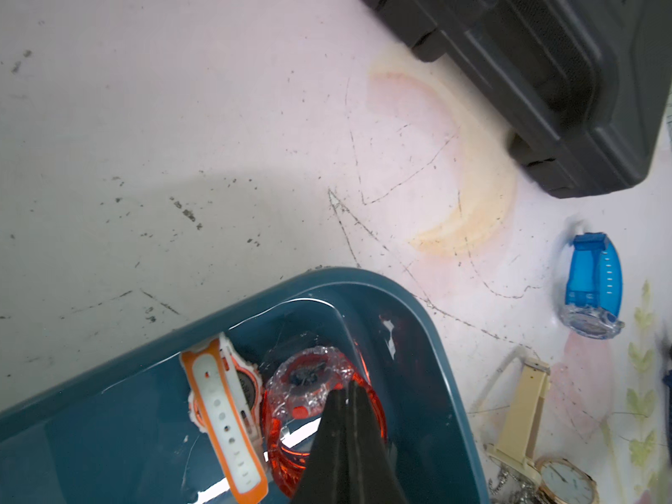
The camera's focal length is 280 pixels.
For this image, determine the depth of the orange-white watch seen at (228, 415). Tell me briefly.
The range from the camera to the orange-white watch seen at (228, 415) is 11.8cm.
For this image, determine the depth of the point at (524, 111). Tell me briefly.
The range from the camera to the point at (524, 111) is 17.7cm.
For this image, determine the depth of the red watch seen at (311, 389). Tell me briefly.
The range from the camera to the red watch seen at (311, 389) is 13.0cm.
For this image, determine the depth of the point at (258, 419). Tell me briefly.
The range from the camera to the point at (258, 419) is 13.3cm.
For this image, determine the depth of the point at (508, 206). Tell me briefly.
The range from the camera to the point at (508, 206) is 22.4cm.
